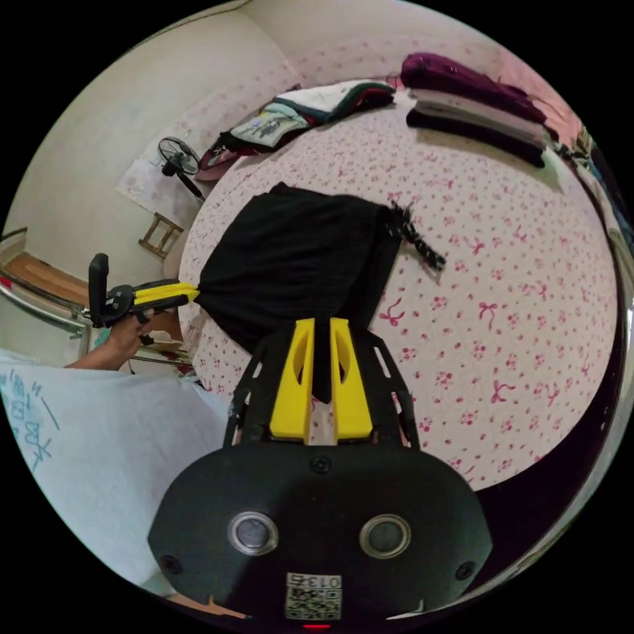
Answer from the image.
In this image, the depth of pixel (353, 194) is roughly 0.272 m.
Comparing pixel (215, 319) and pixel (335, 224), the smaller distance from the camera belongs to pixel (335, 224).
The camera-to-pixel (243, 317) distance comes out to 0.268 m.
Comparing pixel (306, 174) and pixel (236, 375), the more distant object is pixel (306, 174).
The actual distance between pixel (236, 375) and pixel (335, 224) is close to 0.275 m.
